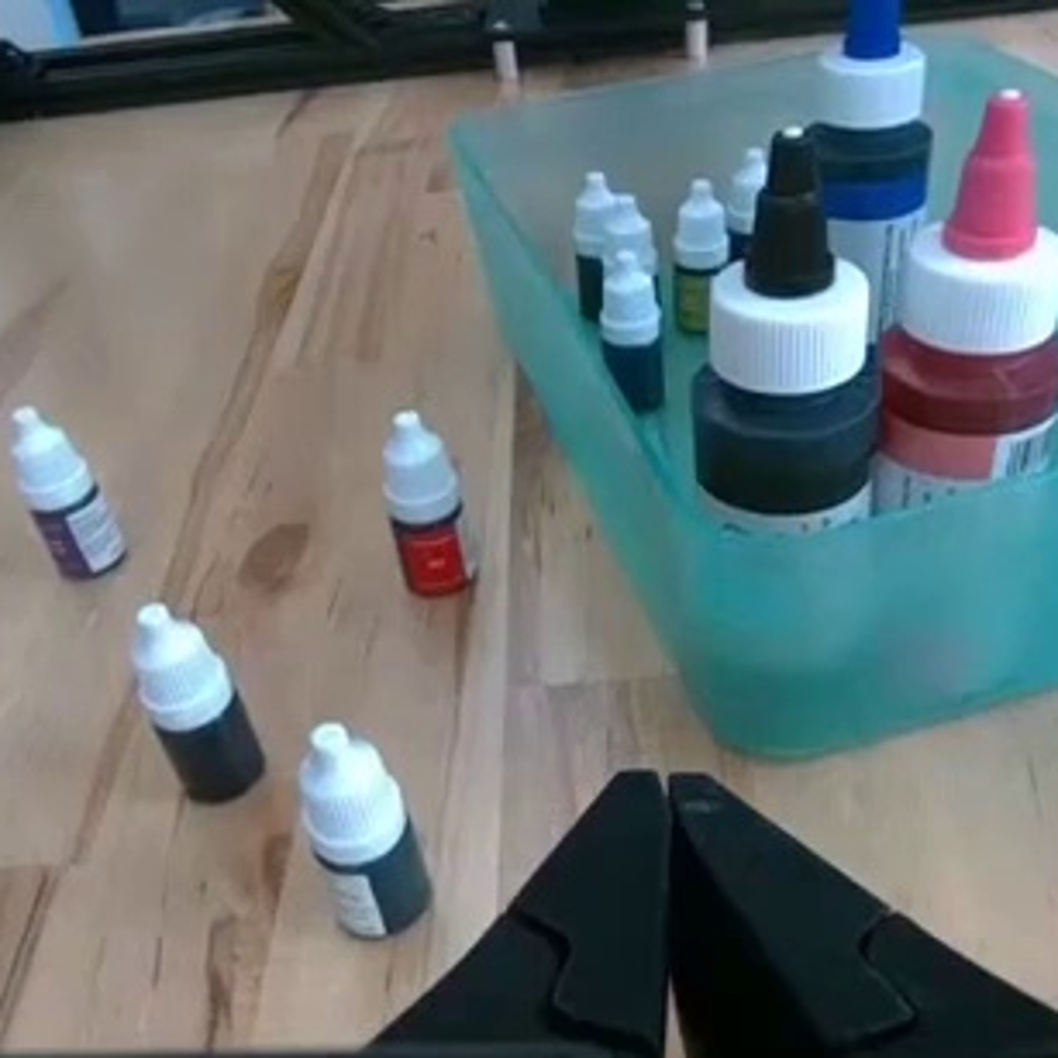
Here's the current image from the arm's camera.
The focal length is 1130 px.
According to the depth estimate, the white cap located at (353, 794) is 7.7in from the camera.
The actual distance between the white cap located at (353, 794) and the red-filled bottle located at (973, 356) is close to 5.2in.
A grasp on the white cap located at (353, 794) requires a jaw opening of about 0.7in.
